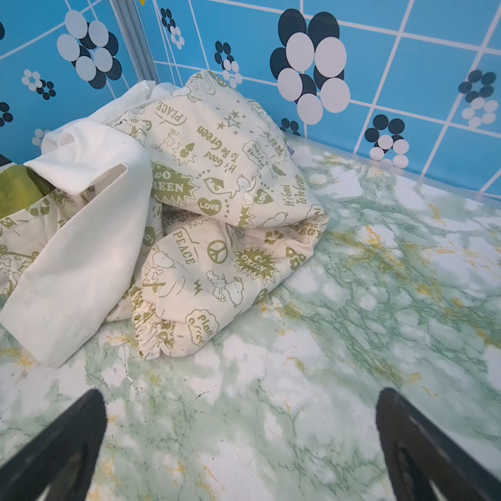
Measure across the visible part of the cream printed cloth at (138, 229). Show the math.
Physical span ≈ 42.8 cm
Opposite edges: (5, 327), (278, 128)
Span in pixels = √((278 - 5)² + (327 - 128)²) = 338 px
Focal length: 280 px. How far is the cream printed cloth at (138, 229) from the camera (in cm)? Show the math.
Distance = focal length · physical span / span in pixels = 280 · 42.8 / 338 = 35.5 cm
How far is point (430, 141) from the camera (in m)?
0.440
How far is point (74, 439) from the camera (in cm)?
7.3
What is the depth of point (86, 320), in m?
0.338
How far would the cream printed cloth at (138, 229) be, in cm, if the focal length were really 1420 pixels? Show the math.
Distance = focal length · physical span / span in pixels = 1420 · 42.8 / 338 = 179.8 cm
